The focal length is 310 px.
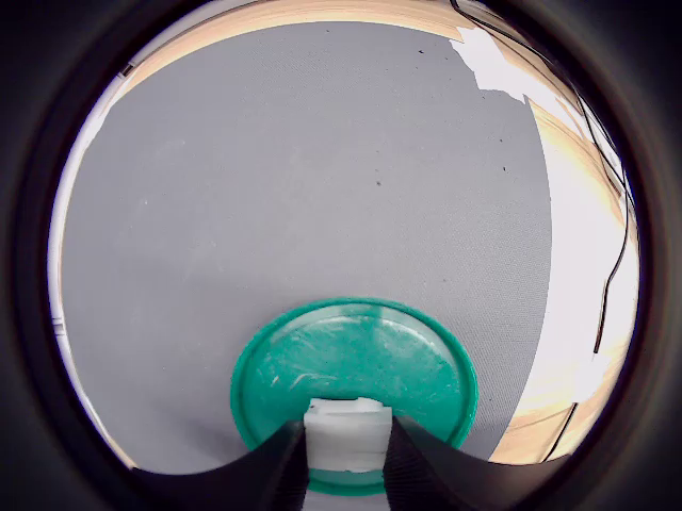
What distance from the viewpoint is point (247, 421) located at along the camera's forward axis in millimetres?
89

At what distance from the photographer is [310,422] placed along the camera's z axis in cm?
6.9

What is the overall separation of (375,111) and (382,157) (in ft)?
0.065

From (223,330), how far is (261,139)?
69 millimetres

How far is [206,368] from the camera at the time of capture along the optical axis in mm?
95

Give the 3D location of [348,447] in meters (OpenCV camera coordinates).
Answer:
(0.001, 0.052, 0.069)

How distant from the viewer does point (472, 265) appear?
0.089 metres

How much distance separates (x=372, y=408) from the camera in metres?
0.082

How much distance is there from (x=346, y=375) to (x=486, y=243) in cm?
6.2

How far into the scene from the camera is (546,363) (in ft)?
0.276

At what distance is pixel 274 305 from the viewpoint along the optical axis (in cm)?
9.4

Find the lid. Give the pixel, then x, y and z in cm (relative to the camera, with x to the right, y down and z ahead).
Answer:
(357,363), at (0.4, 3.0, 8.7)

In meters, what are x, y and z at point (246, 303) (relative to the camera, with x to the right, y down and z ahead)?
(-0.032, 0.013, 0.095)

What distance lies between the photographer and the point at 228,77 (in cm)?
10.1

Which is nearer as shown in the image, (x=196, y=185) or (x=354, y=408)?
(x=354, y=408)

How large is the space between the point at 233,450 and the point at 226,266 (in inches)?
3.19

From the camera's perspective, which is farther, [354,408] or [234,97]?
[234,97]
